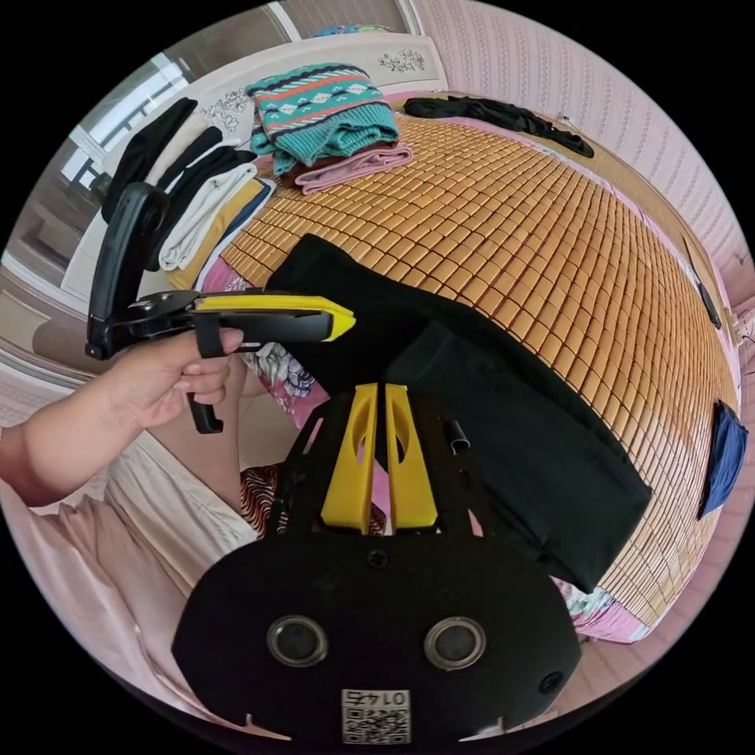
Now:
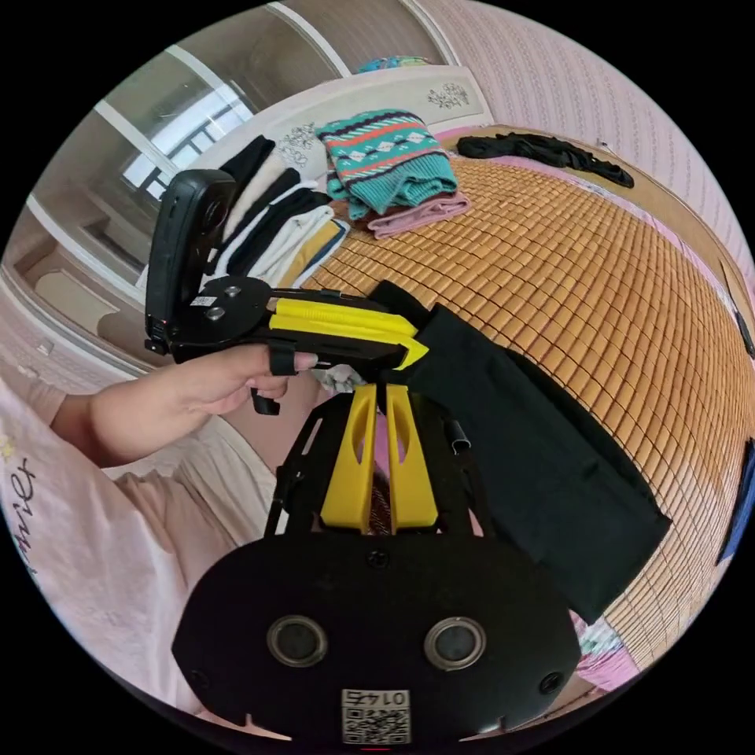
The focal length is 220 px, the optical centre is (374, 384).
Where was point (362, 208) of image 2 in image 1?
[288, 162]
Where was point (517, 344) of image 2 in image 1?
[464, 296]
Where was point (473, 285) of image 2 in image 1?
[413, 235]
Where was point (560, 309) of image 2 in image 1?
[512, 260]
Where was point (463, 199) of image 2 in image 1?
[405, 150]
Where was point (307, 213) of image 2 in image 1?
[226, 172]
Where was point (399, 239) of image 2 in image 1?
[329, 193]
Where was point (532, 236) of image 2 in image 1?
[481, 188]
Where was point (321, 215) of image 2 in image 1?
[242, 174]
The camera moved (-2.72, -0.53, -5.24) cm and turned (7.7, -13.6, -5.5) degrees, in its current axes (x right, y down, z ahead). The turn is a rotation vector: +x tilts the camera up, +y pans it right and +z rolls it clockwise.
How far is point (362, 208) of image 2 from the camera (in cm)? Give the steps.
Same point in image 1: (288, 162)
Lens distortion: too large to triangulate
Depth by eye ≈ 45.6 cm
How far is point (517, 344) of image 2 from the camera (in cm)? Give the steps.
Same point in image 1: (464, 296)
Lens distortion: too large to triangulate
Depth by eye ≈ 30.6 cm
